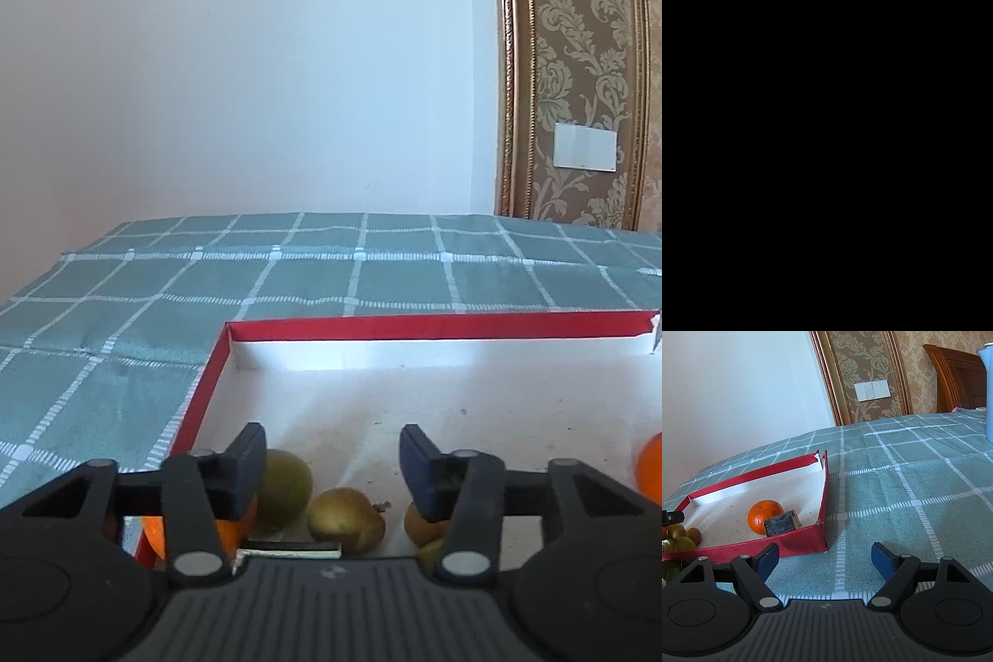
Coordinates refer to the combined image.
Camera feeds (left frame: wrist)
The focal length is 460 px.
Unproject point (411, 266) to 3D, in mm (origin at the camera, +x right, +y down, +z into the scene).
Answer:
(81, -65, 453)

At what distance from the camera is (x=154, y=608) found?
0.050 m

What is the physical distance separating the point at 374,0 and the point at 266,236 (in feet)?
1.694

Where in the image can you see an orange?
[228, 531]

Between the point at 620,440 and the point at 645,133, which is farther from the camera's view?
the point at 645,133

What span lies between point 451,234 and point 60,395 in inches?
17.82

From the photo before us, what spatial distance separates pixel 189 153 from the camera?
746 mm

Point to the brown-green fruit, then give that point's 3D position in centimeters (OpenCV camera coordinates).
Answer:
[346, 520], at (0.6, 7.1, 16.1)

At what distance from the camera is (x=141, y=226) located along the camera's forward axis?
0.618m

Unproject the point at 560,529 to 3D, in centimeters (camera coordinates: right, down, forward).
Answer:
(4.1, 3.6, 6.8)

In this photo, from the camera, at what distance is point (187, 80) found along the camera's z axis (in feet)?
2.244

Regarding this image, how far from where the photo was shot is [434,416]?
24.7cm

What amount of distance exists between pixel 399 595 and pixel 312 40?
2.743 ft

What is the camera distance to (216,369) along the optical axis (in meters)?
0.255

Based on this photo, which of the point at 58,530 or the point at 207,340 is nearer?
the point at 58,530

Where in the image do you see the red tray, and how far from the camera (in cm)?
(438,327), 28.3 cm

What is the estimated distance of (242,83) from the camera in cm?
70.5

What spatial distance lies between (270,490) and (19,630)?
13.6 centimetres

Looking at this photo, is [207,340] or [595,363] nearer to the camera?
[595,363]

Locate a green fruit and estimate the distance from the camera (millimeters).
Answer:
[286, 486], 174 millimeters

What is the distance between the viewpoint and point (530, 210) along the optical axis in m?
0.811
